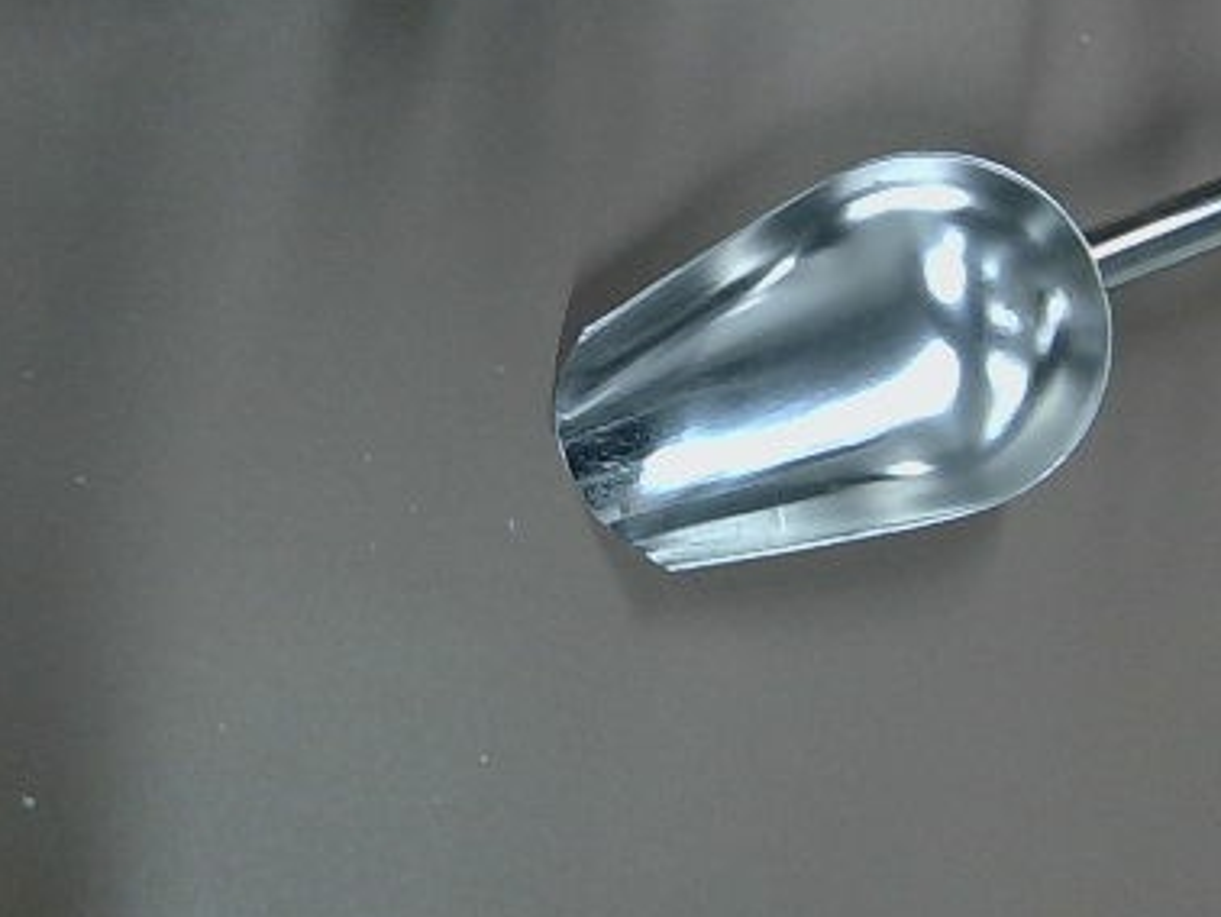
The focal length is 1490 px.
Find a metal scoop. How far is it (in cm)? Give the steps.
Pixel: (873, 363)
Edges: (942, 155), (1035, 481)
Apparent span = √((1035 - 942)² + (481 - 155)²) = 339 px
Actual span ≈ 9.1 cm
Distance = focal length × actual span / apparent span = 1490 × 9.1 / 339 = 40.0 cm
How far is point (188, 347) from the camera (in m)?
0.398
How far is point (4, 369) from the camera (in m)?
0.389
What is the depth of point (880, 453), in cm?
40.7
